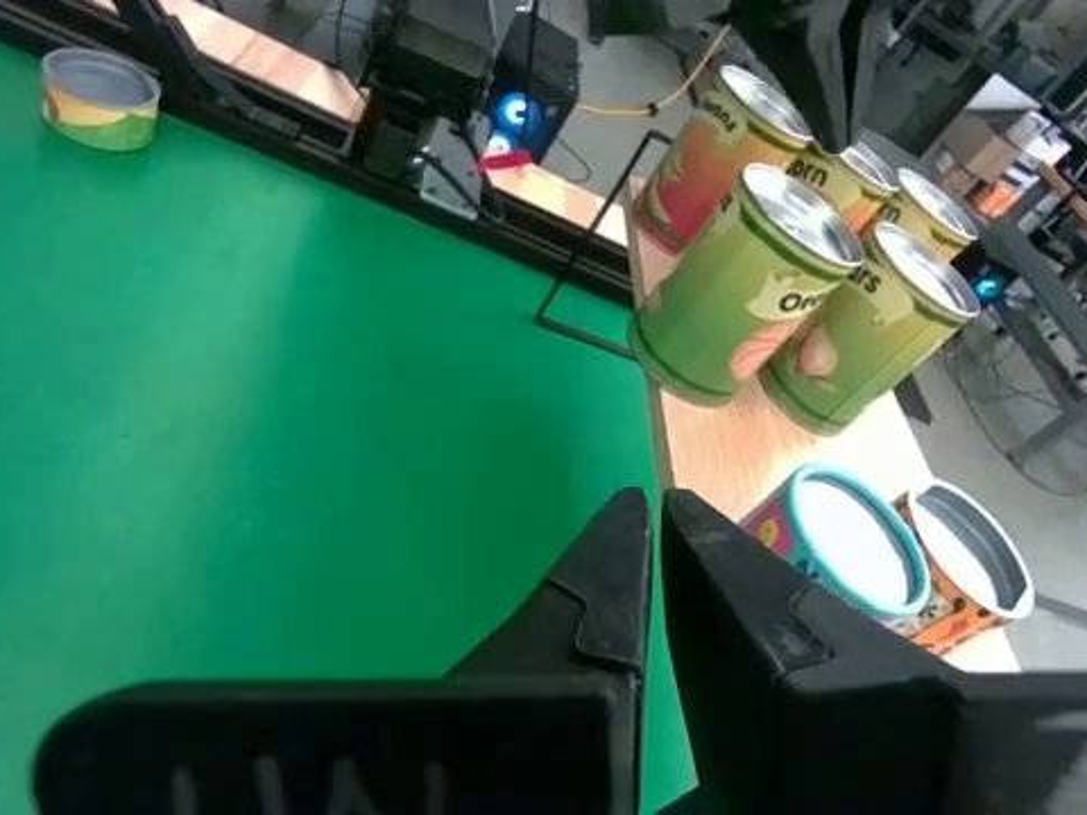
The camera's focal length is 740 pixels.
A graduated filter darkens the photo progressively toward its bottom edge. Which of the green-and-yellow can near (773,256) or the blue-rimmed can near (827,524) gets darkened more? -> the blue-rimmed can
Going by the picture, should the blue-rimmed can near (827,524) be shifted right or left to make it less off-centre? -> left
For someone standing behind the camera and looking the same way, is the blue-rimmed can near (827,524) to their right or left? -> right
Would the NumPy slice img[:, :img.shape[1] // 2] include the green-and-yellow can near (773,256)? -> no
